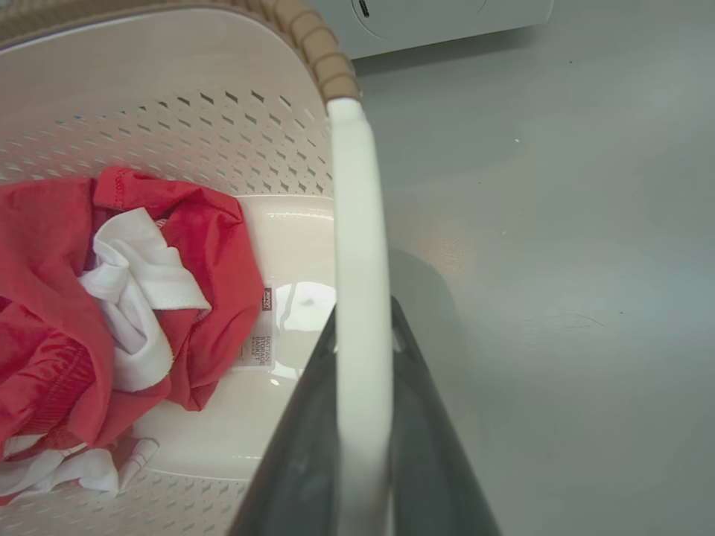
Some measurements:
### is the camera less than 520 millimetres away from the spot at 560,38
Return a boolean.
true

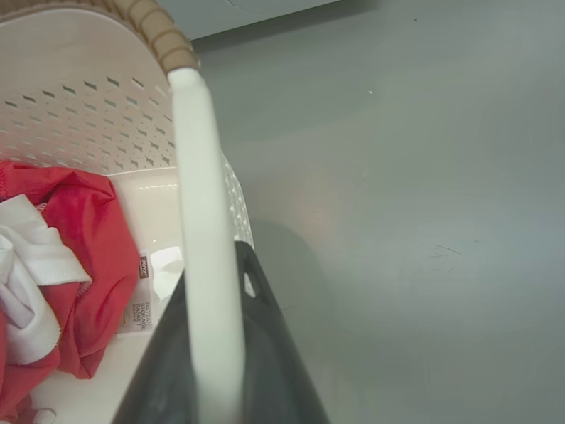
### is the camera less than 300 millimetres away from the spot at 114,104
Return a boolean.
true

